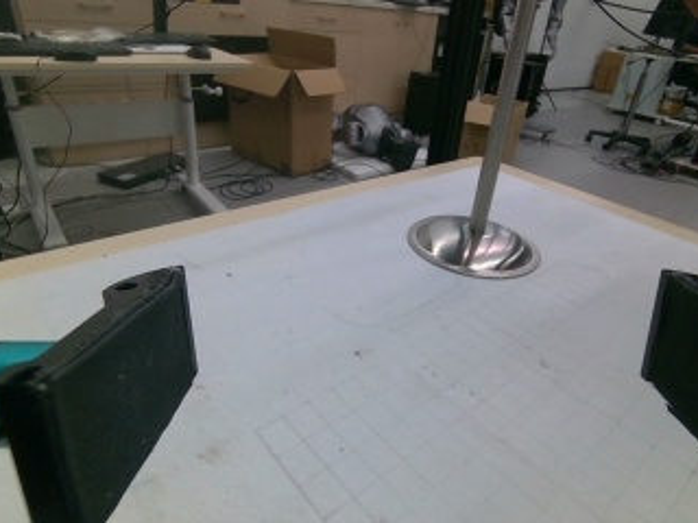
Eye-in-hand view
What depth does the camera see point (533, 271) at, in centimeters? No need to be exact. It's 49 centimeters away.
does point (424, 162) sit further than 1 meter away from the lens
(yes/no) yes
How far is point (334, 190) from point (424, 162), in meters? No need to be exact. My estimate is 2.11 meters.
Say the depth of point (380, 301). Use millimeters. Point (380, 301) sits about 425 millimeters away.
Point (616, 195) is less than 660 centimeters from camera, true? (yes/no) yes
